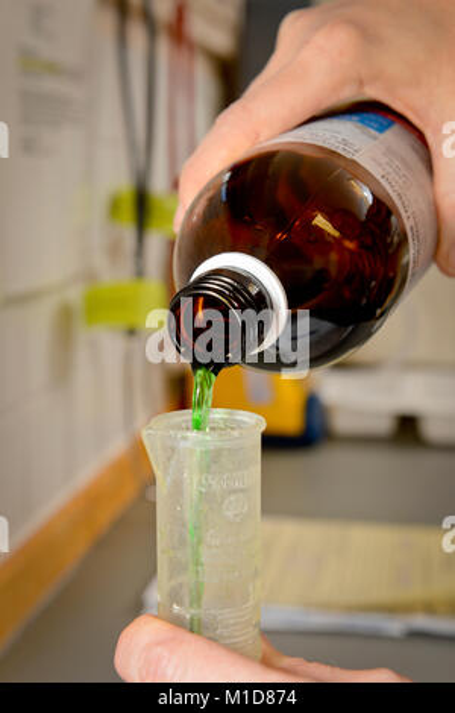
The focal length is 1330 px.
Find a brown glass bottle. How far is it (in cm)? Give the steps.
Pixel: (320, 225)
Endpoints: (178, 285), (429, 179)
Size in pixels = √((429 − 178)² + (285 − 179)²) = 272 px
Real size ≈ 9.7 cm
Depth = focal length × real size ÷ size in pixels = 1330 × 9.7 ÷ 272 = 47.4 cm
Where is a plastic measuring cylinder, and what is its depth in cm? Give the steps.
Pixel: (210, 524)
Endpoints: (188, 411), (219, 642)
Size in pixels = √((219 − 188)² + (642 − 411)²) = 233 px
Real size ≈ 7.1 cm
Depth = focal length × real size ÷ size in pixels = 1330 × 7.1 ÷ 233 = 40.5 cm
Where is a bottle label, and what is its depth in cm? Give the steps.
Pixel: (387, 169)
Endpoints: (338, 114), (436, 243)
Size in pixels = √((436 − 338)² + (243 − 114)²) = 162 px
Real size ≈ 5.8 cm
Depth = focal length × real size ÷ size in pixels = 1330 × 5.8 ÷ 162 = 47.6 cm
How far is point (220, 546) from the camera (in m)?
0.400
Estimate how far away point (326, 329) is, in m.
0.479
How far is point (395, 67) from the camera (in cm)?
50.9
